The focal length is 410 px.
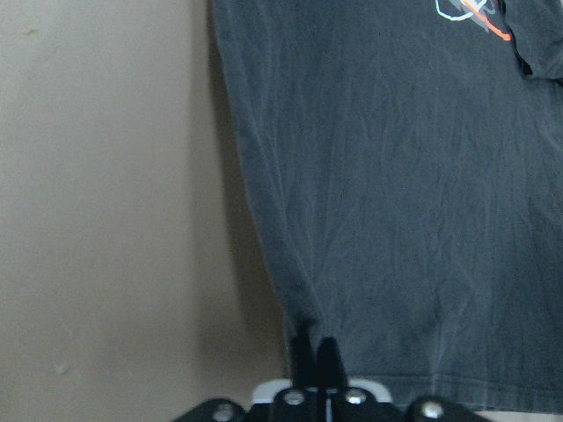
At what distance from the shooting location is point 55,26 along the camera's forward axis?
20.1 centimetres

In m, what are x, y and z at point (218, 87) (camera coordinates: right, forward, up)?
(-0.037, 0.241, 0.074)

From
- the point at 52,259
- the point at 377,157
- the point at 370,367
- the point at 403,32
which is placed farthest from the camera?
the point at 403,32

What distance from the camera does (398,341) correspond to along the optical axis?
0.257m

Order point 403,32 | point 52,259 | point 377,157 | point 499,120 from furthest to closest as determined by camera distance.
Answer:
point 499,120 > point 403,32 > point 377,157 > point 52,259

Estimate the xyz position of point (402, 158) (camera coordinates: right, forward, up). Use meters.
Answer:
(0.089, 0.301, 0.040)

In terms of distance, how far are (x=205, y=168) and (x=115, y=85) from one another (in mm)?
61

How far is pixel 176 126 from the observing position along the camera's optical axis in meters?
0.221

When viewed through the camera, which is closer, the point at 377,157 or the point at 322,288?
the point at 322,288

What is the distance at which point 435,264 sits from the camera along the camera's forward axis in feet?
0.943

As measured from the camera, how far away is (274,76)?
25.4cm

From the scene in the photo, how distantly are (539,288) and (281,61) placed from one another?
0.296 metres

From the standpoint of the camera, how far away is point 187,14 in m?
0.240

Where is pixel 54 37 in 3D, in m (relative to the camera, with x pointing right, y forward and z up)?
(-0.111, 0.200, 0.086)

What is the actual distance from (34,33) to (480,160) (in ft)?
1.120

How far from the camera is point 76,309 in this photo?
17.9cm

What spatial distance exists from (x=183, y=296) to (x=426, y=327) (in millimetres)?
161

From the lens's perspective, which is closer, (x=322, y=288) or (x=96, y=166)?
(x=96, y=166)

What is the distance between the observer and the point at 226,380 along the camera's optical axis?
203 mm

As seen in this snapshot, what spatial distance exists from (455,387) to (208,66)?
10.26 inches

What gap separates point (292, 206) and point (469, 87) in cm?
25.7

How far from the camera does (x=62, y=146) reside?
0.191m

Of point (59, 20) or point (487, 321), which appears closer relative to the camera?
point (59, 20)
